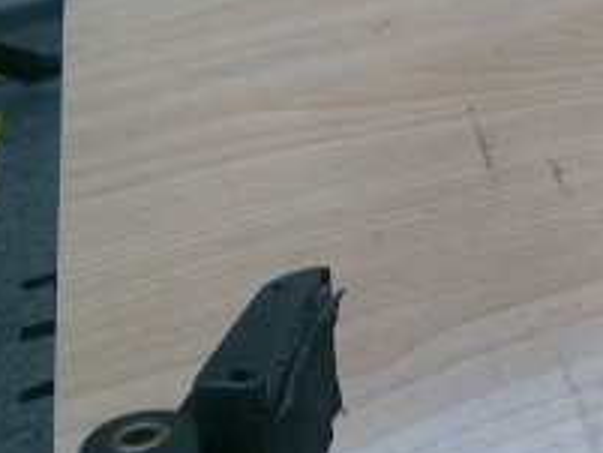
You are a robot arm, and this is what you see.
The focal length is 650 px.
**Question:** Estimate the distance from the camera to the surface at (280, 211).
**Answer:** Approx. 0.228 metres

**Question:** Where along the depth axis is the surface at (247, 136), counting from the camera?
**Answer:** Approx. 0.251 metres

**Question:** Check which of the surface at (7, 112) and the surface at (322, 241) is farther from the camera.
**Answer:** The surface at (7, 112)

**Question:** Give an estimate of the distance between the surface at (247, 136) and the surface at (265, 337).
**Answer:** Approx. 0.174 metres

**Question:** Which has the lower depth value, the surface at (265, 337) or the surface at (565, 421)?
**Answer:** The surface at (265, 337)

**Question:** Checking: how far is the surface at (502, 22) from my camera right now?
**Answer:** Approx. 0.254 metres

